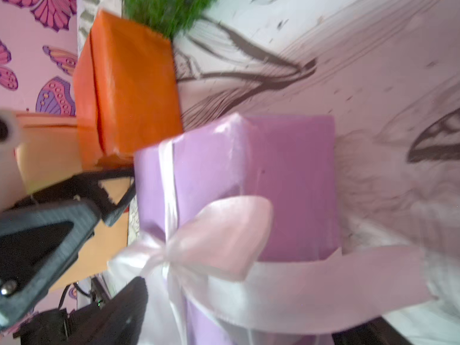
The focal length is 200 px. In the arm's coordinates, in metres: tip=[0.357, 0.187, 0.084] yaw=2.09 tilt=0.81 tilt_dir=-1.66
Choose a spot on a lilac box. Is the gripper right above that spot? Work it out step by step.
Lilac box: at (216, 169)
Spot straight below the gripper: (301, 242)
Gap right in the picture ≈ -0.008 m
Gap up in the picture ≈ 0.053 m
Picture right, in the arm's axes = (cos(yaw), sin(yaw)) = (cos(2.09), sin(2.09)) = (-0.496, 0.868)
Picture up, in the arm's axes = (-sin(yaw), cos(yaw)) = (-0.868, -0.496)
Move = gap right * picture right + gap up * picture up = -0.008 * (-0.496, 0.868) + 0.053 * (-0.868, -0.496) = (-0.042, -0.033) m
Target = tip + move = (0.357, 0.187) + (-0.042, -0.033) = (0.315, 0.154) m
Length of the move = sqrt((-0.042)^2 + (-0.033)^2) = 0.053 m
Lined up (within 0.02 m)? 0.053 >= 0.02, so no
